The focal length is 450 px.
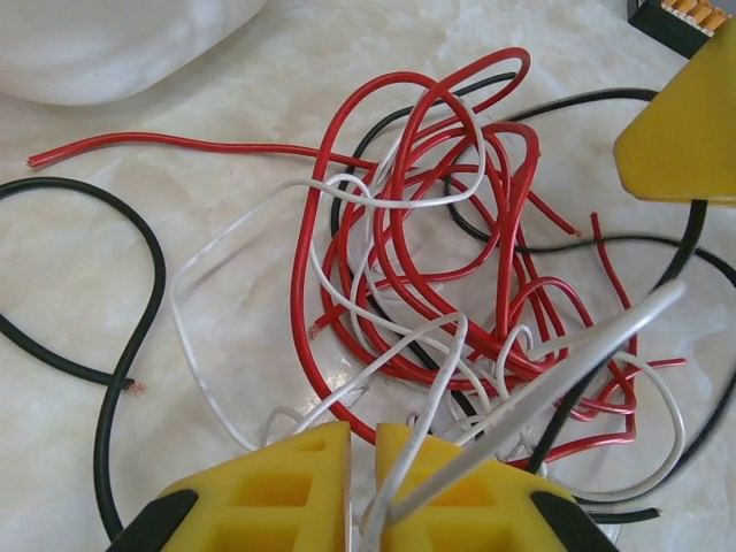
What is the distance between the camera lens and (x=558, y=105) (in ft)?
0.87

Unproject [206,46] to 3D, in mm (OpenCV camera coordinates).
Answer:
(-61, -93, 179)

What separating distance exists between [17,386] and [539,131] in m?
0.25

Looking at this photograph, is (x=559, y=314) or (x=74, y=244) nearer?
(x=74, y=244)

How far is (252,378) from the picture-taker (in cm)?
13.6

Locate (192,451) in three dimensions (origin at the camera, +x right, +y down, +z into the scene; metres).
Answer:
(-0.045, 0.046, 0.122)

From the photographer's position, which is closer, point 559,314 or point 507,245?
point 507,245

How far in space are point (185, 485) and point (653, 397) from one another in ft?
0.62

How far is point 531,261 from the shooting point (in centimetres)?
19.1

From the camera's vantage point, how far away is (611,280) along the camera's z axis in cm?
20.7

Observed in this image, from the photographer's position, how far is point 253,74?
7.71 inches

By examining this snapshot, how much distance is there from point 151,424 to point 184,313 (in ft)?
0.11

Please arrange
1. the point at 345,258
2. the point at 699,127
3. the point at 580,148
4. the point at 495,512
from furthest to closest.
the point at 580,148 > the point at 345,258 > the point at 699,127 > the point at 495,512

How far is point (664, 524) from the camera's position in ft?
0.52

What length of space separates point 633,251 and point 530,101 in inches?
4.01

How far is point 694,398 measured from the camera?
0.625 ft

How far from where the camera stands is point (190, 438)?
0.403 ft

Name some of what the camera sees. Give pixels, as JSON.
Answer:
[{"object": "white cable", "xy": [427, 411]}]
